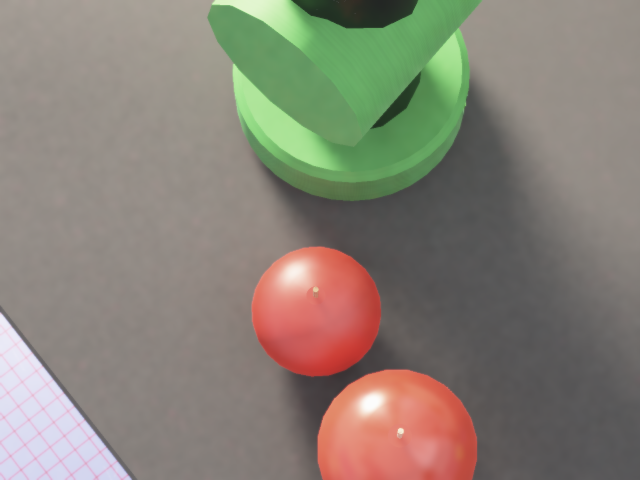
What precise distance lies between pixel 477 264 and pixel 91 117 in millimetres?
210

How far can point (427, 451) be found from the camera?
0.705 meters

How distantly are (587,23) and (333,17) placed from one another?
216 millimetres

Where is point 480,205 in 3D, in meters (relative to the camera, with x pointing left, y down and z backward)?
(-0.080, -0.017, -0.808)

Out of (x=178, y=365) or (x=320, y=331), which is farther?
(x=178, y=365)

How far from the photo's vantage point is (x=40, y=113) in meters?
0.825

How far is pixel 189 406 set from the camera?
2.553 feet

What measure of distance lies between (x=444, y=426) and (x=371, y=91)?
0.151 metres

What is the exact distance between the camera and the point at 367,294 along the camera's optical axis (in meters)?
0.746

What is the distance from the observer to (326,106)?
0.704m

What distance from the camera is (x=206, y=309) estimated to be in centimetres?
79.3

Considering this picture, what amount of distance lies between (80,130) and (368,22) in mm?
208

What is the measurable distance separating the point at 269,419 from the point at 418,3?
0.710ft

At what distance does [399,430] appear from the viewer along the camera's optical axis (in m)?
0.696

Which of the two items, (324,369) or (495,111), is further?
(495,111)

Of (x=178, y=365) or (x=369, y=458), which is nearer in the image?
(x=369, y=458)

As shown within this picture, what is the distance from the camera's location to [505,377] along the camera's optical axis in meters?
0.781

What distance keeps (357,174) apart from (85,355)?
15.9 cm

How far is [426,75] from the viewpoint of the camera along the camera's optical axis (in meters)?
0.792

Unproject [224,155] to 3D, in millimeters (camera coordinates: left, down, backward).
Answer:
(48, -43, -817)

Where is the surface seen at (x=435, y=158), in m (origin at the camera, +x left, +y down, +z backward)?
(-0.057, -0.040, -0.798)
